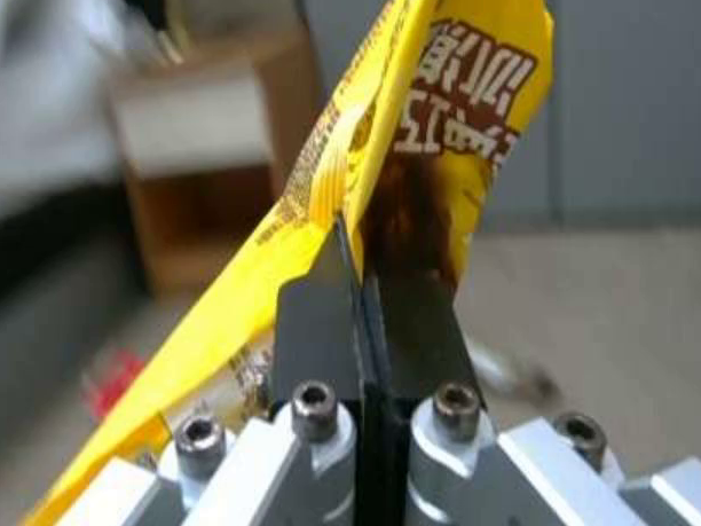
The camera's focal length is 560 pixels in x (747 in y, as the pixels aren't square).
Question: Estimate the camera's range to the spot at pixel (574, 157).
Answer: Roughly 1.25 m

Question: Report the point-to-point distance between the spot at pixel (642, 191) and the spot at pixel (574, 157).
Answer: Roughly 0.15 m

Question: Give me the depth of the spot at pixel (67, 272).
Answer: Roughly 1.13 m

